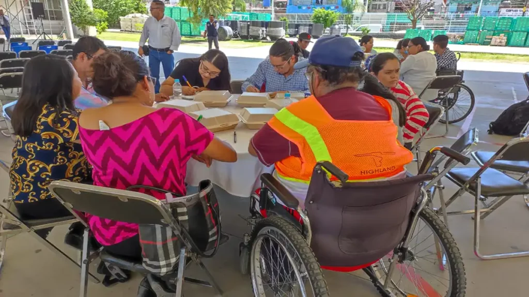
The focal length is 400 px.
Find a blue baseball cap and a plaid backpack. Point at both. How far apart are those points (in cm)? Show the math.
Blue baseball cap: at (332, 53), depth ≈ 140.9 cm
Plaid backpack: at (192, 227), depth ≈ 152.5 cm
Gap in the image plane ≈ 81.0 cm
Depth gap = 152.5 − 140.9 = 11.6 cm
Straight-line distance = √(gap in the image plane² + depth gap²) = √(81.0² + 11.6²) = 81.8 cm
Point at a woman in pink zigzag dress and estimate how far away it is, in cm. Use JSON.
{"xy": [139, 143], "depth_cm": 136.1}
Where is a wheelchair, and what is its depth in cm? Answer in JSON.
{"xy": [352, 235], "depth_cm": 137.8}
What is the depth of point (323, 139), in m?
1.328
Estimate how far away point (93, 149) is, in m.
1.381
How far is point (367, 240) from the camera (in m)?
1.399
